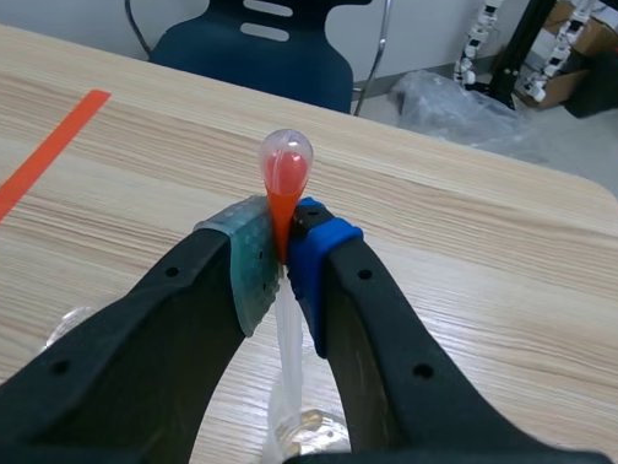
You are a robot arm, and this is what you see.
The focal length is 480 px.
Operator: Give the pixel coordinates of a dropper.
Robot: <286, 166>
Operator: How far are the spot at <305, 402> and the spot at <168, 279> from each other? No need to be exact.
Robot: The 3D distance between the spot at <305, 402> and the spot at <168, 279> comes to 25 centimeters.
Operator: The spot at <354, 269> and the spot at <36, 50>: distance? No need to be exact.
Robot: From the spot at <354, 269> to the spot at <36, 50> it is 52 centimeters.
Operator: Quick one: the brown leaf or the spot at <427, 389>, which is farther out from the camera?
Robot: The camera can't see the brown leaf from here.
